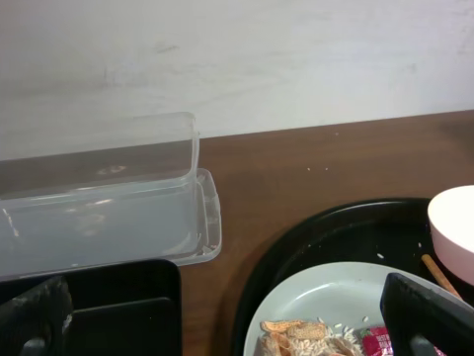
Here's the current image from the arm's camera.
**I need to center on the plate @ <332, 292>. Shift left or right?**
right

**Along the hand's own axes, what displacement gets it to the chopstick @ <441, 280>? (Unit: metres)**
right: 0.195, down: 0.139 and forward: 0.150

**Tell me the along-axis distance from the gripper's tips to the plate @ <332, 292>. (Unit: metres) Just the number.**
0.142

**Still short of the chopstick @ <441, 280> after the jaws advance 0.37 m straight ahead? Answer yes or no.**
no

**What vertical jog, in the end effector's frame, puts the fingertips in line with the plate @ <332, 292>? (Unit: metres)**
down: 0.145

